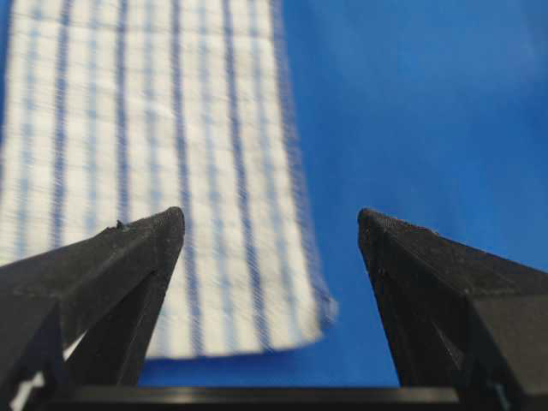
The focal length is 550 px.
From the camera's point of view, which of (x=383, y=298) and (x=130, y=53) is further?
(x=130, y=53)

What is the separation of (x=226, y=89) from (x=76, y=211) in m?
0.095

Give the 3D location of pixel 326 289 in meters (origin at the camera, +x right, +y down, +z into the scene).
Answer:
(0.028, 0.039, 0.242)

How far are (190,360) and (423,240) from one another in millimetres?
126

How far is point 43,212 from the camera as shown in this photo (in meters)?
0.228

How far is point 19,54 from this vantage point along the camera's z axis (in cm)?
25.9

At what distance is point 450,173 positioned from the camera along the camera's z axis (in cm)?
28.1

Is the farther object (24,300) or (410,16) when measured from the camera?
(410,16)

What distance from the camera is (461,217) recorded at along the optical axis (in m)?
0.272

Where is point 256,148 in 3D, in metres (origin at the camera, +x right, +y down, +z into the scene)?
(-0.004, -0.026, 0.264)

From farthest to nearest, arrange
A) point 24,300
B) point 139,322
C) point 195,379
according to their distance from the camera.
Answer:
point 195,379 > point 139,322 > point 24,300

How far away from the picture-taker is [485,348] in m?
0.086

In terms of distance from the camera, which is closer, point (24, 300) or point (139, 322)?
point (24, 300)

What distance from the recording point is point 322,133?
0.276 metres

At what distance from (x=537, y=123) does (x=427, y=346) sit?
229 mm

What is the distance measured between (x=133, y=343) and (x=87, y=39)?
0.190 meters

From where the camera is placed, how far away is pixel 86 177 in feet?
0.785

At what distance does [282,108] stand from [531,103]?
151 millimetres

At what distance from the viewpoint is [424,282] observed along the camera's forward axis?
0.358 feet

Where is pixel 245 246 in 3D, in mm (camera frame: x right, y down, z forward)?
(-8, 20, 242)

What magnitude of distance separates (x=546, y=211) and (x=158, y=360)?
0.210 m

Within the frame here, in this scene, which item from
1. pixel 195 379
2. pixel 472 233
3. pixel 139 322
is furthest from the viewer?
pixel 472 233

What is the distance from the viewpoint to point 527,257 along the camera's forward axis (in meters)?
0.270
